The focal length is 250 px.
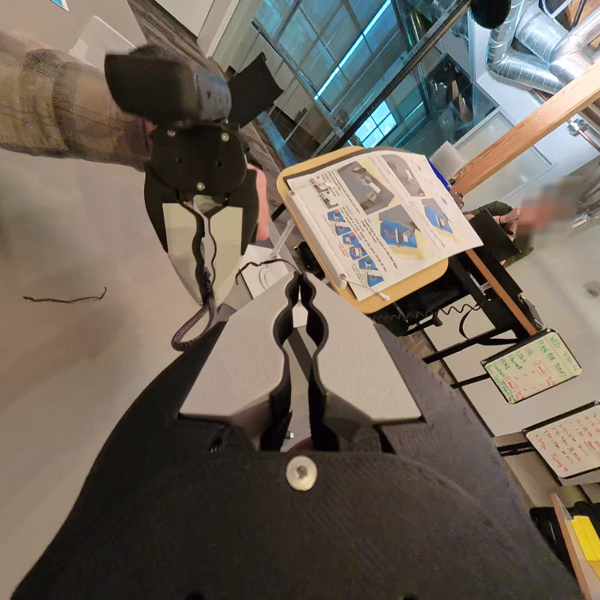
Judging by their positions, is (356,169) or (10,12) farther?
(10,12)

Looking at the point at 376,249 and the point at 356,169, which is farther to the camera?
the point at 356,169

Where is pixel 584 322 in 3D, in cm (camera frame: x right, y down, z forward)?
(364.1, 29.0, 322.2)

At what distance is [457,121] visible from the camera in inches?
143.81

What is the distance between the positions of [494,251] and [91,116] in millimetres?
1848

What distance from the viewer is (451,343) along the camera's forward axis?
13.130ft

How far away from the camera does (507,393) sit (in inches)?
46.79

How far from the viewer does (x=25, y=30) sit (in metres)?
0.629

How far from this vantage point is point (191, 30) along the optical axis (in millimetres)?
4003

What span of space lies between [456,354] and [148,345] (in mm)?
4643

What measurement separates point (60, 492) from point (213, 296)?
208 millimetres

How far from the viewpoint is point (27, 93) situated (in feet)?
0.719

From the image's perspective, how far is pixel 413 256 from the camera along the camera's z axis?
47.5cm

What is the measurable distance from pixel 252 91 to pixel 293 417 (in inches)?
54.95

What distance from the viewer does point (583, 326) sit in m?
3.228

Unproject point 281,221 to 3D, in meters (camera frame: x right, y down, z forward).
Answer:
(-0.200, -0.861, 2.759)

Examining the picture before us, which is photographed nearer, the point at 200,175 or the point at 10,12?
the point at 200,175

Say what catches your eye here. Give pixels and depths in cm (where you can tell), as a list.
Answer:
- printed sheet (373,227): 48.9 cm
- cable (191,327)
